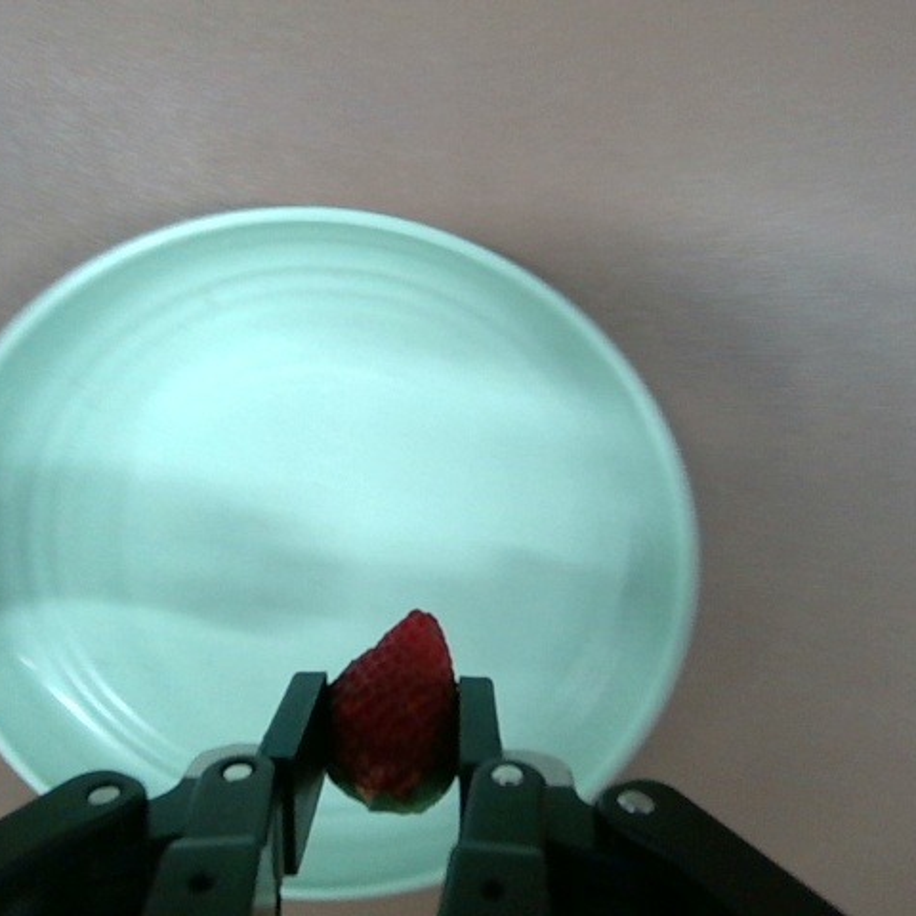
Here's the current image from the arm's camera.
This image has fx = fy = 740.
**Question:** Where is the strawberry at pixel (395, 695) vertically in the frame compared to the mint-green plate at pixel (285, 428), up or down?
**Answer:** down

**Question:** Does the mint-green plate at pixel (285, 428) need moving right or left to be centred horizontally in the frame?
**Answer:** right

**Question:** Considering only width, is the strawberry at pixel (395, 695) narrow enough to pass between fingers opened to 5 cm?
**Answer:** yes

